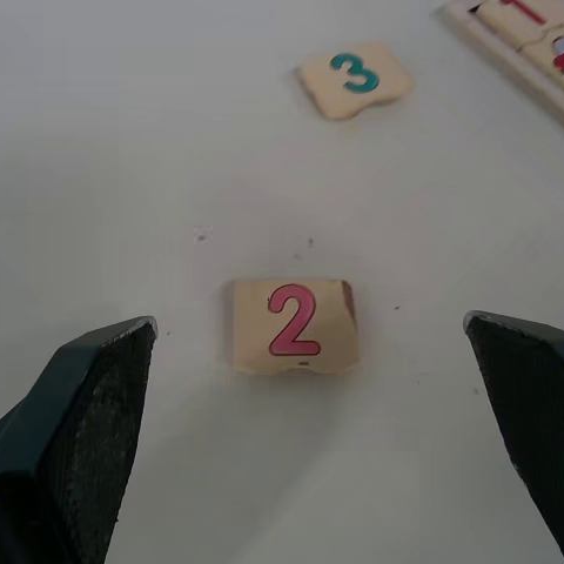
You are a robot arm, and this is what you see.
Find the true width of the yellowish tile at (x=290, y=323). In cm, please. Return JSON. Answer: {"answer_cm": 3.2}
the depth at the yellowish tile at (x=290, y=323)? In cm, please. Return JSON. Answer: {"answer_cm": 12.3}
